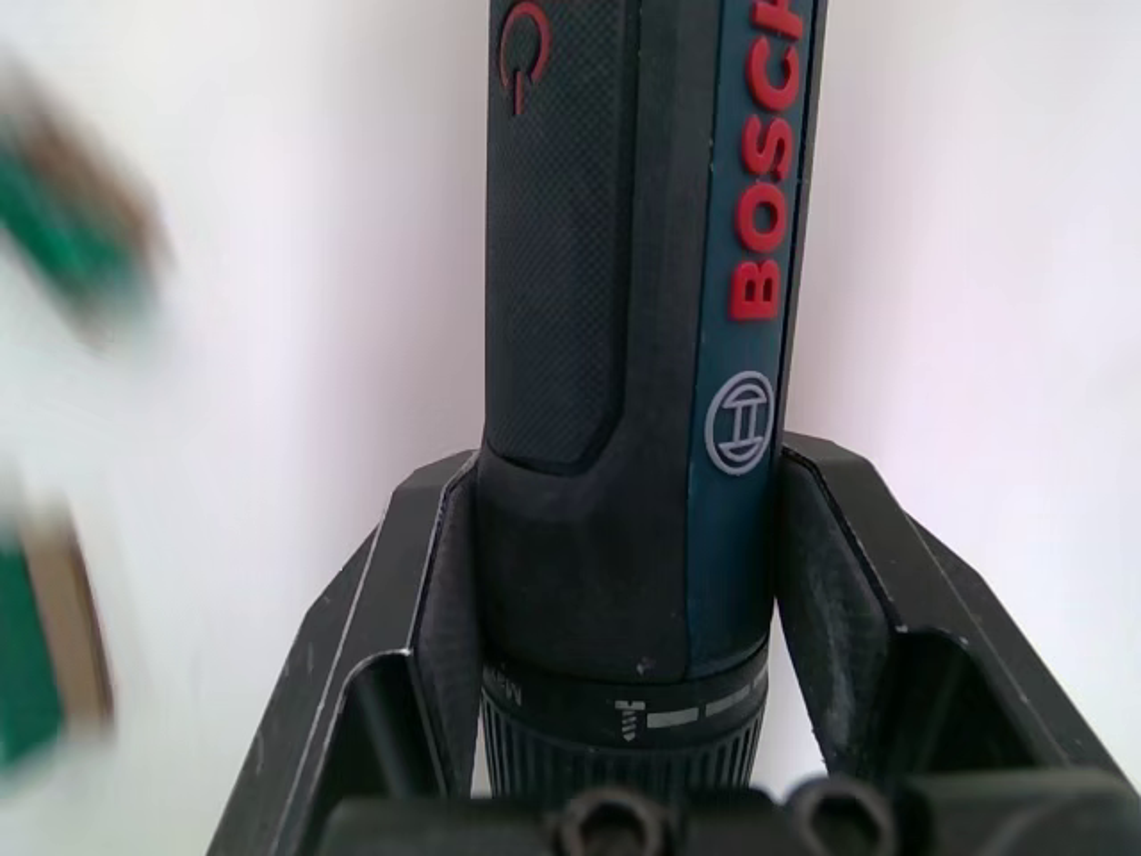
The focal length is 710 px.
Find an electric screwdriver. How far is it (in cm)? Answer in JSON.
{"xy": [651, 123], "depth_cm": 6.4}
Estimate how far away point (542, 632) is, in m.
0.079
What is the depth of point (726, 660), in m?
0.079
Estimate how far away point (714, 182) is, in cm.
6.5
